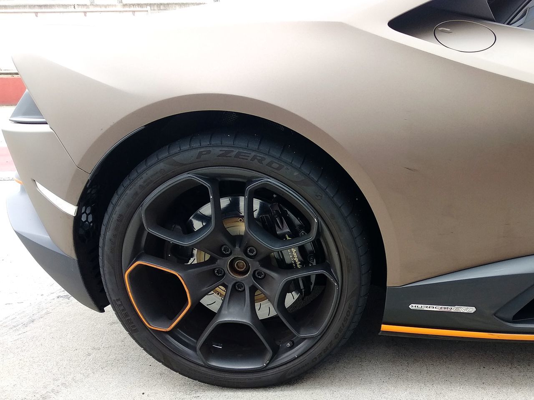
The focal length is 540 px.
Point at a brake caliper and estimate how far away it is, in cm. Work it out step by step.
Position in the image: (288, 232)
Edge pixels: (273, 203), (306, 295)
Apparent size = sqrt((306 - 273)**2 + (295 - 203)**2) = 98 px
Physical size ~ 26.2 cm
Depth = focal length * physical size / apparent size = 540 * 26.2 / 98 = 144.4 cm
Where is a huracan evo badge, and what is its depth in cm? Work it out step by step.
Position in the image: (443, 308)
Edge pixels: (409, 306), (476, 310)
Apparent size = sqrt((476 - 409)**2 + (310 - 306)**2) = 67 px
Physical size ~ 16.2 cm
Depth = focal length * physical size / apparent size = 540 * 16.2 / 67 = 130.6 cm
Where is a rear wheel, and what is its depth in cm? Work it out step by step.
Position in the image: (235, 258)
Edge pixels: (107, 216), (363, 299)
Apparent size = sqrt((363 - 107)**2 + (299 - 216)**2) = 269 px
Physical size ~ 70.1 cm
Depth = focal length * physical size / apparent size = 540 * 70.1 / 269 = 140.7 cm
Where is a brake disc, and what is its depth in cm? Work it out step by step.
Position in the image: (234, 229)
Edge pixels: (220, 199), (261, 319)
Apparent size = sqrt((261 - 220)**2 + (319 - 199)**2) = 127 px
Physical size ~ 34.8 cm
Depth = focal length * physical size / apparent size = 540 * 34.8 / 127 = 148.0 cm
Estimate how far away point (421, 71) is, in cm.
117.9
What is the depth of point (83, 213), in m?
1.43
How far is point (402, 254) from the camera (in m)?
1.29
